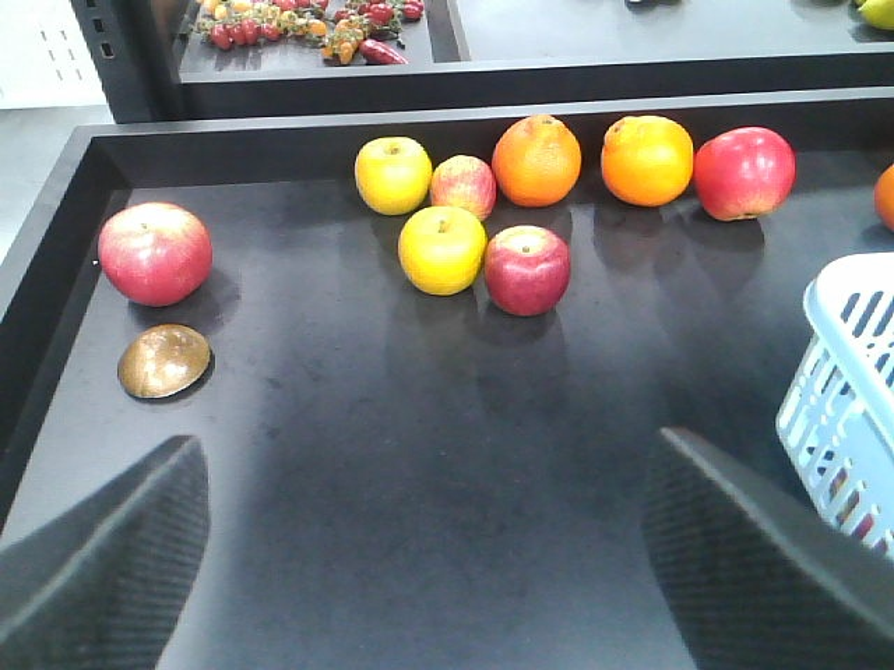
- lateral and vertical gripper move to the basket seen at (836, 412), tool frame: Right: 25.8 cm, then down: 15.2 cm
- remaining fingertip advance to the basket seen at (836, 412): 27.5 cm
